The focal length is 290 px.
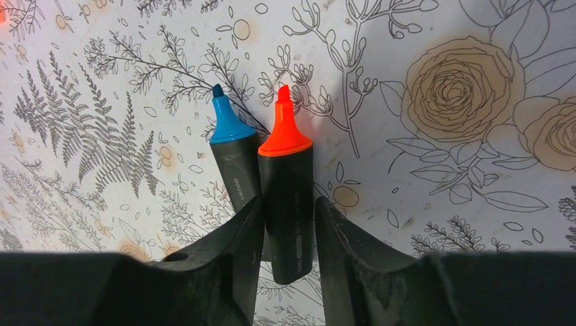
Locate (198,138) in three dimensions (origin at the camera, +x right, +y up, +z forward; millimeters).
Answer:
(-54, 16, 171)

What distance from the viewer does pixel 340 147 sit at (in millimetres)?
137

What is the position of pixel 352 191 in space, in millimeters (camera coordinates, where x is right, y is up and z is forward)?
(30, -12, 143)

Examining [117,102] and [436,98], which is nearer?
[436,98]

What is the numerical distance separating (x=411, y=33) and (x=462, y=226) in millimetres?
83

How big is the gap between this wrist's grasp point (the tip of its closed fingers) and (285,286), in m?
0.068

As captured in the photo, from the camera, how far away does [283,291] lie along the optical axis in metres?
0.187

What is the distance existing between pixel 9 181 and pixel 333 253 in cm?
36.4

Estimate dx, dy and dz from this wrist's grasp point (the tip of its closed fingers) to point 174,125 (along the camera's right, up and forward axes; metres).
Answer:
(-0.069, 0.042, 0.026)

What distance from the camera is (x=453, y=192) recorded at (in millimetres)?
124

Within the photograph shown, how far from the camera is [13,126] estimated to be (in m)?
0.254

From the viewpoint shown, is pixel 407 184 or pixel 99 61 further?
pixel 99 61

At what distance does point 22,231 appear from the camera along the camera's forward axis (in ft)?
1.072

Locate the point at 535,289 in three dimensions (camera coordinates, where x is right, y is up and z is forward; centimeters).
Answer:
(2.6, -1.3, 3.1)

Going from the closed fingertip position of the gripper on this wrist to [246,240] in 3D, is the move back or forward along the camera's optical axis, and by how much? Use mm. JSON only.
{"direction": "back", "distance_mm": 53}

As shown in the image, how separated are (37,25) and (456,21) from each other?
249mm

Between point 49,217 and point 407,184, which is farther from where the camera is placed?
point 49,217

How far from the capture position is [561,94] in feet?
0.322

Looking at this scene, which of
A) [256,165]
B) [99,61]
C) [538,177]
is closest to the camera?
[538,177]

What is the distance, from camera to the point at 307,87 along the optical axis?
0.439 feet

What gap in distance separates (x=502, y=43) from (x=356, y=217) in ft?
0.301

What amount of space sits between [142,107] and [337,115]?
0.123 meters

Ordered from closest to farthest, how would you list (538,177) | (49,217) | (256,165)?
(538,177)
(256,165)
(49,217)

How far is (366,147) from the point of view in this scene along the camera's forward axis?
13.2 cm

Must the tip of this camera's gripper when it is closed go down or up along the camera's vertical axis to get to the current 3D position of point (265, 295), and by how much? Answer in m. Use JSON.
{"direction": "down", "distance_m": 0.068}

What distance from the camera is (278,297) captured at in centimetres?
19.1

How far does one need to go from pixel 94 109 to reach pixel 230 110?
0.121 m
